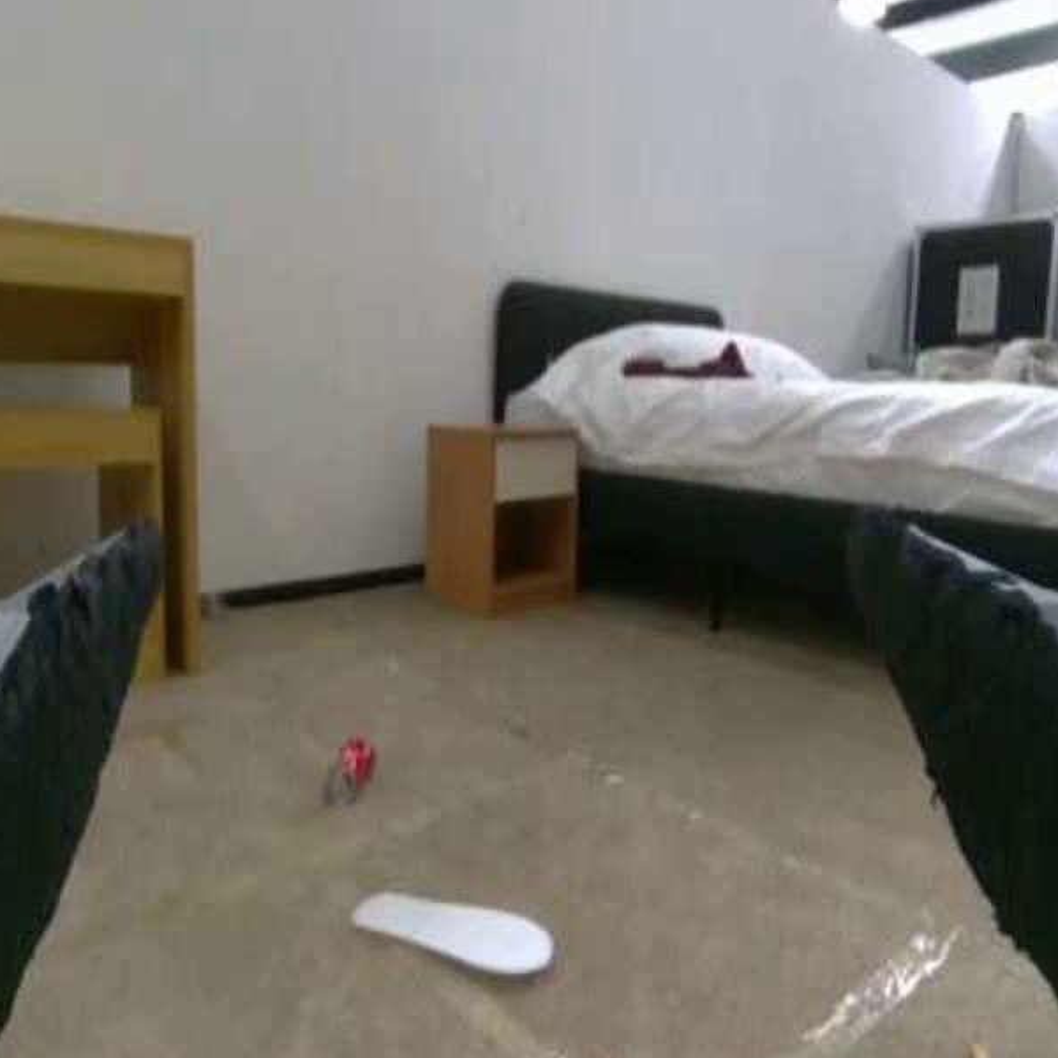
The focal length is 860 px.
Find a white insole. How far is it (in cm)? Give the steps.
Position in the image: (491, 940)
Endpoints: (358, 907), (550, 955)
Size in pixels = √((550 - 358)² + (955 - 907)²) = 198 px
Physical size ≈ 26.2 cm
Depth = focal length · physical size / size in pixels = 860 · 26.2 / 198 = 113.8 cm
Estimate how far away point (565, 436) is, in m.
2.791
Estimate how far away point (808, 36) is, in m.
4.364
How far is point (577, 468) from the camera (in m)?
2.908
